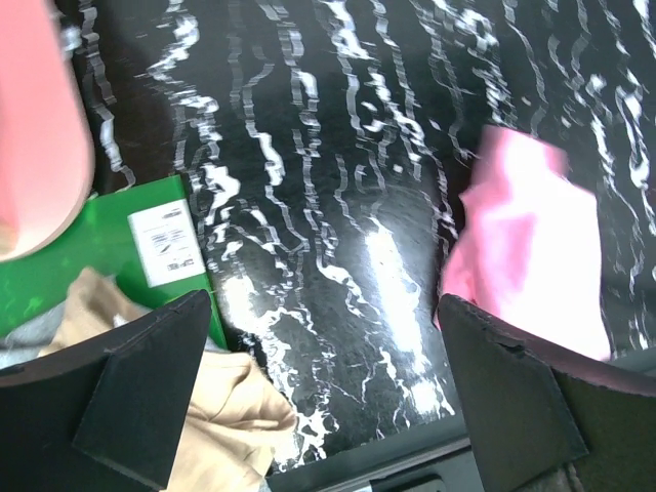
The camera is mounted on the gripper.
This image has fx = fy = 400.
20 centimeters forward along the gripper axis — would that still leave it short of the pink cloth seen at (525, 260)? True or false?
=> false
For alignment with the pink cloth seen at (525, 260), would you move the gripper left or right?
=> right
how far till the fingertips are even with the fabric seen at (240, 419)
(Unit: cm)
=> 3 centimeters
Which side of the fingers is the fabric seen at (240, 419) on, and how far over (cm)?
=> 8 centimeters to the left
